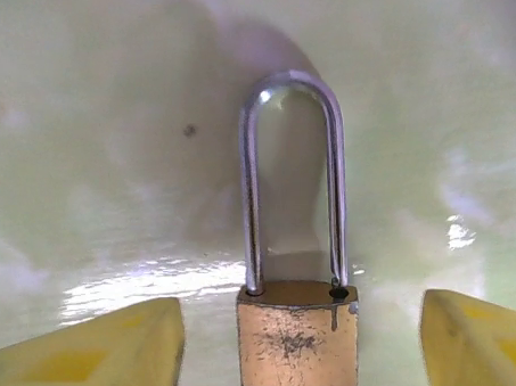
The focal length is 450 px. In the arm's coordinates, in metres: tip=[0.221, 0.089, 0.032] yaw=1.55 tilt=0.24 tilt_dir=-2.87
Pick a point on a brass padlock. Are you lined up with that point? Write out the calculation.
Brass padlock: at (300, 341)
Spot straight below the gripper: (306, 274)
Error right in the image ≈ -0.001 m
Error up in the image ≈ -0.013 m
Image right, in the arm's axes = (cos(yaw), sin(yaw)) = (cos(1.55), sin(1.55)) = (0.021, 1.000)
Image up, in the arm's axes = (-sin(yaw), cos(yaw)) = (-1.000, 0.021)
Move = error right × image right + error up × image up = -0.001 × (0.021, 1.000) + (-0.013) × (-1.000, 0.021) = (0.013, -0.001) m
Target = tip + move = (0.221, 0.089) + (0.013, -0.001) = (0.234, 0.088) m
Length of the move = √(0.013² + (-0.001)²) = 0.013 m
Lined up (within 0.02 m)? 0.013 < 0.02, so yes
